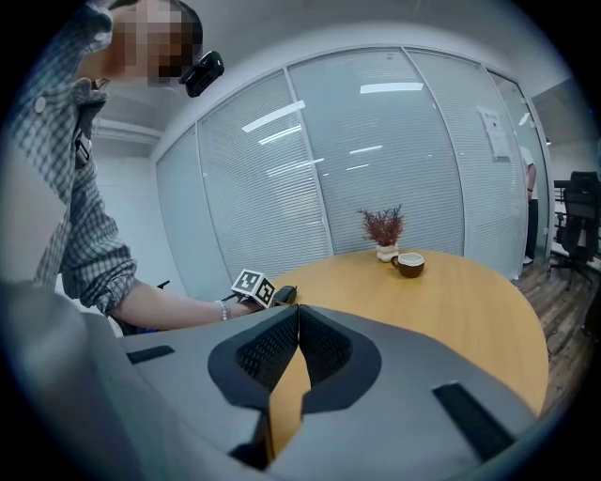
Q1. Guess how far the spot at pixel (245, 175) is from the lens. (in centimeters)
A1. 103.8 cm

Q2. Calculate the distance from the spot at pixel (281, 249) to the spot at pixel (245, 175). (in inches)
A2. 26.0 in

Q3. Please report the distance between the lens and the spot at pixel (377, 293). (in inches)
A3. 16.3 in

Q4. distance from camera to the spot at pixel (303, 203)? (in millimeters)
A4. 978 mm

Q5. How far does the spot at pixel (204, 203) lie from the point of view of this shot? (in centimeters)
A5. 120.2 cm

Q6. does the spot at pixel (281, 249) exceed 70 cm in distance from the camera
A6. yep

